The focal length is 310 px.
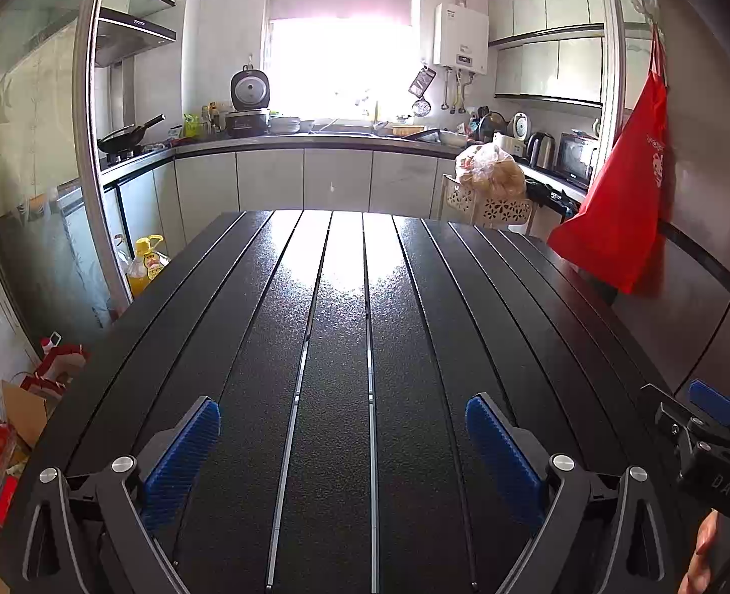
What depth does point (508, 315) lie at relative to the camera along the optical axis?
352mm

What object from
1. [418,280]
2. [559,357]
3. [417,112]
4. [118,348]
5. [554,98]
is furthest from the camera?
[417,112]

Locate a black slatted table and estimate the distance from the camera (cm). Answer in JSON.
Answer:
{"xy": [343, 360], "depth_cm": 27.0}

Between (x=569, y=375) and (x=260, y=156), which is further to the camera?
(x=260, y=156)

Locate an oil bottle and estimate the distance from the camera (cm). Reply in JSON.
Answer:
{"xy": [144, 264], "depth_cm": 78.7}

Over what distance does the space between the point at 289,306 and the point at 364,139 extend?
5.112 ft

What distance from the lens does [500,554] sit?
129mm

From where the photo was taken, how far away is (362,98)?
1.873 meters

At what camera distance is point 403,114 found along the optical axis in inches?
77.36

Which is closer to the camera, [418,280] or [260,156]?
[418,280]

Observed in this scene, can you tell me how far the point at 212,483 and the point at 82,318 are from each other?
107.8cm

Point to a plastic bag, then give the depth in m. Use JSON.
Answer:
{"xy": [491, 183], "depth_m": 0.857}

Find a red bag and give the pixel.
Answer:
(619, 199)

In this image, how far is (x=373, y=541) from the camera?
5.51 inches

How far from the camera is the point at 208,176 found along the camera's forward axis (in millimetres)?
1551

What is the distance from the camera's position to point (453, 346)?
0.296 m

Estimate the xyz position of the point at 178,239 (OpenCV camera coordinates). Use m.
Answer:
(-1.146, -0.372, 1.647)

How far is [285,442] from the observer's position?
19.4cm

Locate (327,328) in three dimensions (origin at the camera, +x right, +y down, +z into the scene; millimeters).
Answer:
(-37, 31, 304)

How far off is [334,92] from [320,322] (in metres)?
2.118

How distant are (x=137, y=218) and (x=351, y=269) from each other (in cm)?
132.3
